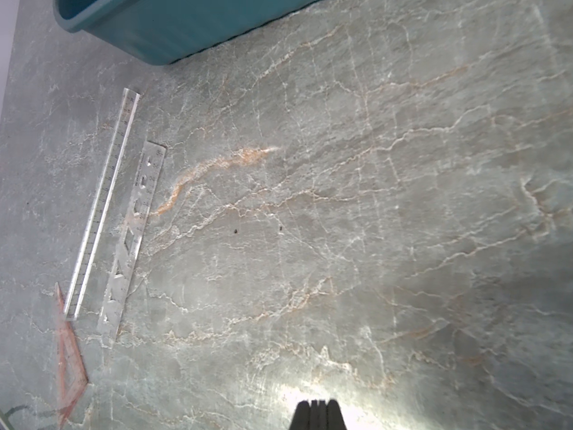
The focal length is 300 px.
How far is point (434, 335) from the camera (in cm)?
13.0
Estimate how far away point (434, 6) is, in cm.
14.3
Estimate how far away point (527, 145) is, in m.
0.119
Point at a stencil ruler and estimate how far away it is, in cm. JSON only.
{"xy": [153, 151], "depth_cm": 24.9}
